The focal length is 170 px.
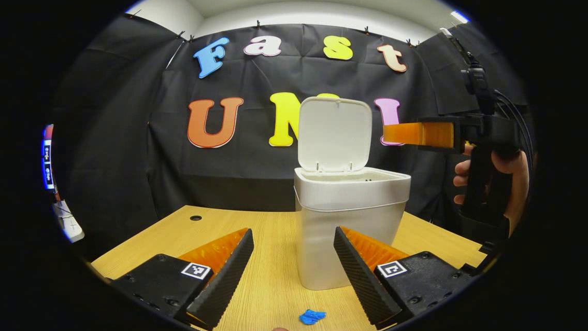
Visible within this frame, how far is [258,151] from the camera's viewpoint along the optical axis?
0.730 m

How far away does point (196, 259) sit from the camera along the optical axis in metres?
0.078

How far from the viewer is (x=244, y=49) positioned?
0.711 meters

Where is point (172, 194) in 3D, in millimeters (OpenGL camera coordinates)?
(-645, -177, -698)

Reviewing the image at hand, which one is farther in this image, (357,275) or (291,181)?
(291,181)

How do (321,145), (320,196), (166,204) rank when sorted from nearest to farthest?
(320,196) → (321,145) → (166,204)

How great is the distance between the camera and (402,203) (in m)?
0.211

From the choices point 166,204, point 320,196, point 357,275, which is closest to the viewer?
point 357,275

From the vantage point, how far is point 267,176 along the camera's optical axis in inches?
28.88

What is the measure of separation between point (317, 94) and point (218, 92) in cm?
50.7

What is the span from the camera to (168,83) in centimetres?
63.0

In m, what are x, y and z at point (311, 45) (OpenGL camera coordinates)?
(0.099, 0.799, -0.727)

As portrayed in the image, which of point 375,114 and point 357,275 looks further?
point 375,114

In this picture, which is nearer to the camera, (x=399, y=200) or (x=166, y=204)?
(x=399, y=200)

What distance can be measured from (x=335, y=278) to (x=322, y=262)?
0.065 m

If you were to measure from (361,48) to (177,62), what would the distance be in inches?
46.23

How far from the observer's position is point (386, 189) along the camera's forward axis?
0.668ft

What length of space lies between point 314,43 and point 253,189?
99.4 cm

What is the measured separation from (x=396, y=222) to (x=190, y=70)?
118.0 centimetres

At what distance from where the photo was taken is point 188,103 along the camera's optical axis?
2.303 ft

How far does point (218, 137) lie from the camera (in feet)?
2.359

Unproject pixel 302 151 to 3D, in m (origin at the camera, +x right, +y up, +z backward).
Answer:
(0.019, 0.037, -0.382)

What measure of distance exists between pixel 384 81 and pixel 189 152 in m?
1.167
